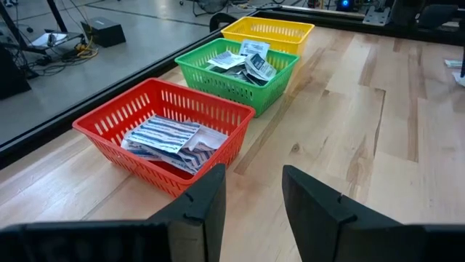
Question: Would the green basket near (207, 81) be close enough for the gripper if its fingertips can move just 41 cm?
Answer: Yes

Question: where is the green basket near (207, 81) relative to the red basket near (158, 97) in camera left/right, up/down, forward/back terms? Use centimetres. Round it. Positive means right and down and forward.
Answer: +6, -3, +3

